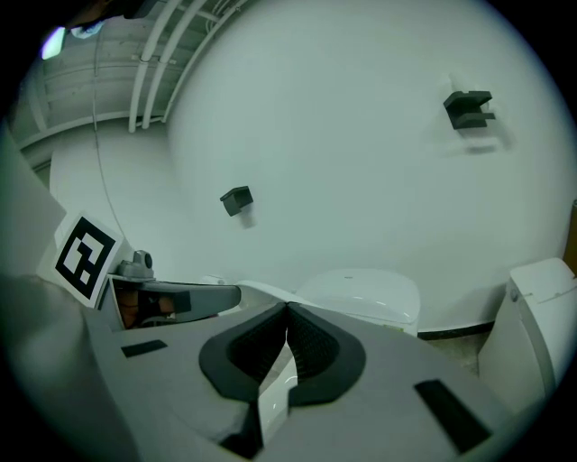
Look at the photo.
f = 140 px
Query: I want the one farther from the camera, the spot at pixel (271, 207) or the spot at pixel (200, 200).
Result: The spot at pixel (200, 200)
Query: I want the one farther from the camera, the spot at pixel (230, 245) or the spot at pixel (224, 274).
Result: The spot at pixel (224, 274)
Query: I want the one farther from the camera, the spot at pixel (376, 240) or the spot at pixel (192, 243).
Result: The spot at pixel (192, 243)
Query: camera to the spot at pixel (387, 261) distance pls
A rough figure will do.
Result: 494 millimetres
